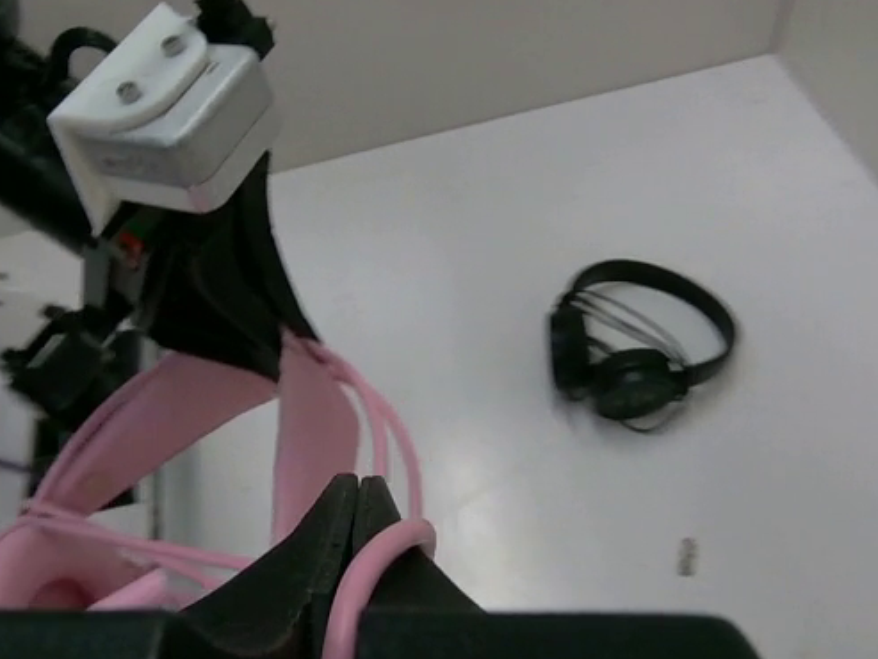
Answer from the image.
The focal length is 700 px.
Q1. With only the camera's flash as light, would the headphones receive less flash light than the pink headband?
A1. yes

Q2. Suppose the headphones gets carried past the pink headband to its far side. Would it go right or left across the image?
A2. left

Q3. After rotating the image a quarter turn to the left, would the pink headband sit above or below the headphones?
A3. below

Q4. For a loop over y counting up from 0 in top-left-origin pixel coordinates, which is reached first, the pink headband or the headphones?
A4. the headphones

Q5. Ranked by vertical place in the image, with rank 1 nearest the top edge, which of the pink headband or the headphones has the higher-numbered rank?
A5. the pink headband

